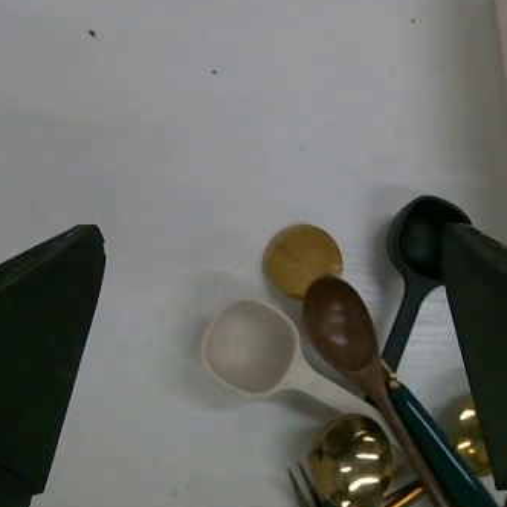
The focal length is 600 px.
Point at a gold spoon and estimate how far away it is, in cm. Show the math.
Pixel: (353, 461)
Endpoints: (311, 469), (392, 471)
Size in pixels = √((392 - 311)² + (471 - 469)²) = 81 px
True size ≈ 3.8 cm
Depth = focal length · true size / size in pixels = 600 · 3.8 / 81 = 28.1 cm
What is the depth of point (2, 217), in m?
0.327
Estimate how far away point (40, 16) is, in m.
0.375
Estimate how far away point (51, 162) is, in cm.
34.1
